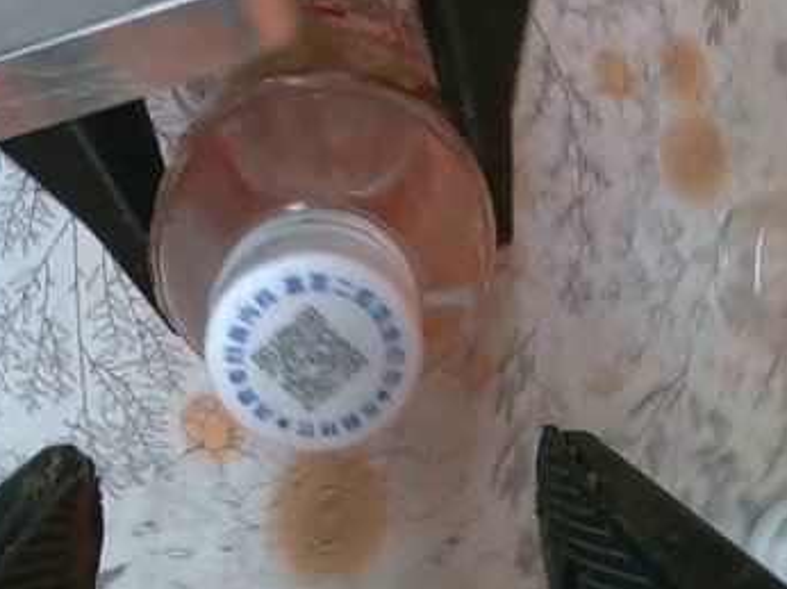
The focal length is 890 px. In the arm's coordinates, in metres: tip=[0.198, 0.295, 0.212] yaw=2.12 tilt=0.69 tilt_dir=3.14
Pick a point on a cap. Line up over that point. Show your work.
Cap: pixel (312, 351)
Spot straight below the gripper: (240, 439)
Gap right in the picture ≈ 0.007 m
Gap up in the picture ≈ 0.012 m
Picture right, in the arm's axes = (cos(yaw), sin(yaw)) = (cos(2.12), sin(2.12)) = (-0.522, 0.853)
Picture up, in the arm's axes = (-sin(yaw), cos(yaw)) = (-0.853, -0.522)
Move = gap right × picture right + gap up × picture up = 0.007 × (-0.522, 0.853) + 0.012 × (-0.853, -0.522) = (-0.014, 0.000) m
Goal = tip + move = (0.198, 0.295) + (-0.014, 0.000) = (0.184, 0.295) m
Distance to move = √((-0.014)² + 0.000²) = 0.014 m
Lined up before moving (within 0.02 m)? 0.014 < 0.02, so yes
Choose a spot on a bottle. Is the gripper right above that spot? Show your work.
Bottle: pixel (433, 208)
Spot straight below the gripper: (240, 439)
Gap right in the picture ≈ 0.043 m
Gap up in the picture ≈ 0.034 m
Picture right, in the arm's axes = (cos(yaw), sin(yaw)) = (cos(2.12), sin(2.12)) = (-0.522, 0.853)
Picture up, in the arm's axes = (-sin(yaw), cos(yaw)) = (-0.853, -0.522)
Move = gap right × picture right + gap up × picture up = 0.043 × (-0.522, 0.853) + 0.034 × (-0.853, -0.522) = (-0.051, 0.019) m
Goal = tip + move = (0.198, 0.295) + (-0.051, 0.019) = (0.147, 0.314) m
Distance to move = √((-0.051)² + 0.019²) = 0.054 m
Lined up (within 0.02 m)? 0.054 ≥ 0.02, so no
